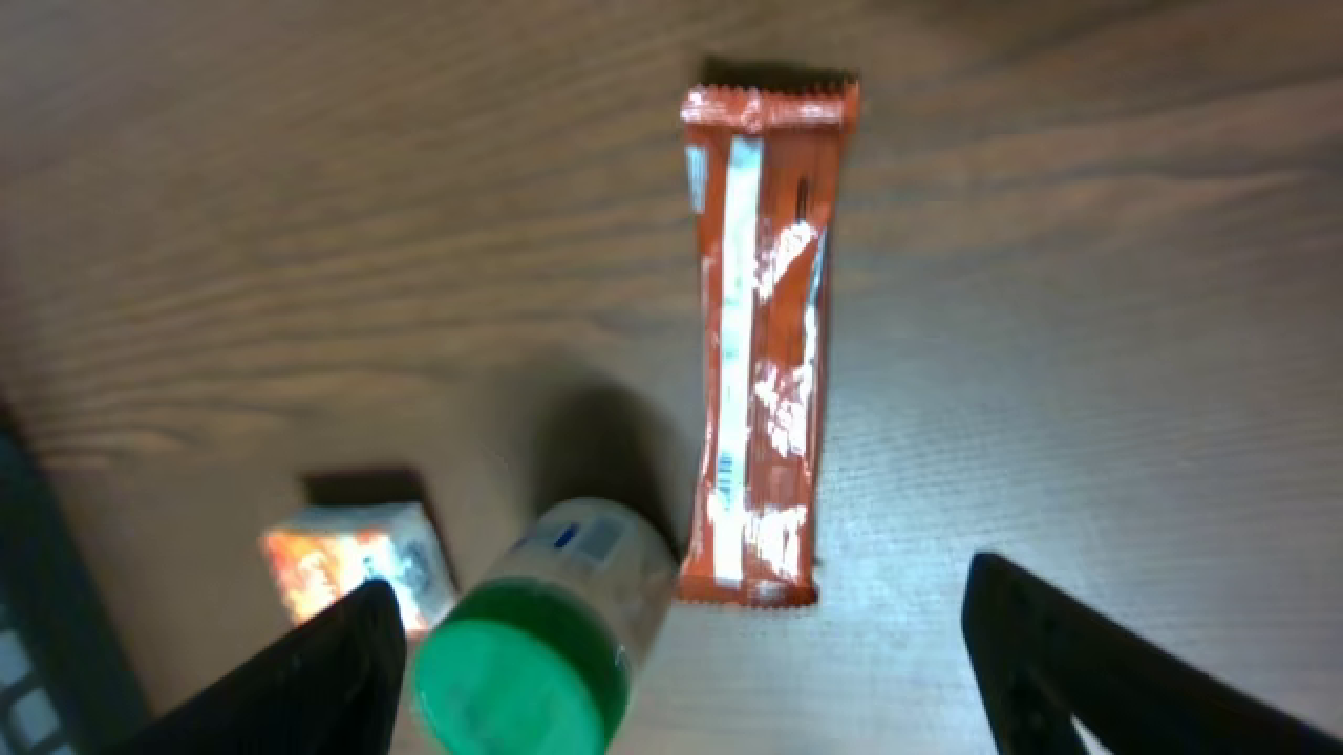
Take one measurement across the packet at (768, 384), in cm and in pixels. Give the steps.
Physical size ≈ 18.2 cm
Endpoints: (767, 605), (770, 91)
Size in the image = √((770 - 767)² + (605 - 91)²) = 514 px
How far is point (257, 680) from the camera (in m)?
0.07
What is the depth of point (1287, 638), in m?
0.21
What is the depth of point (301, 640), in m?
0.07
